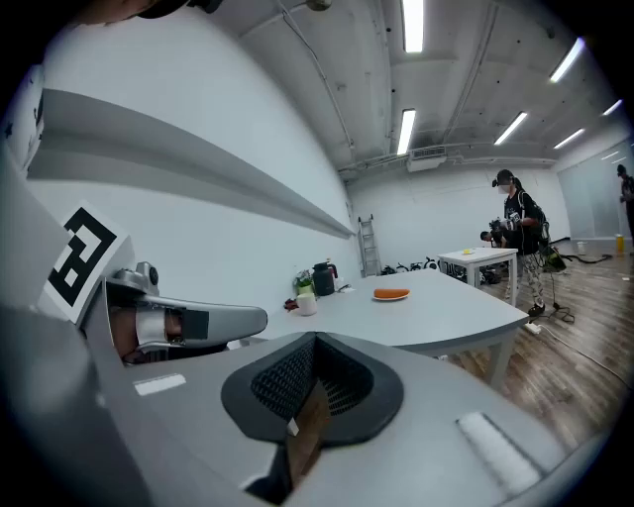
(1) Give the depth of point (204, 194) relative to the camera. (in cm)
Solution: The depth is 49.6 cm.
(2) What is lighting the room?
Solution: Bright strip lights on the ceiling are lighting the room.
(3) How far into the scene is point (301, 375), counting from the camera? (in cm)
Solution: Around 8.1 cm.
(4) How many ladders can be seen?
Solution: There is one ladder in view.
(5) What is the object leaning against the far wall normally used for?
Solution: It is a ladder, which is used for climbing up to reach high places.
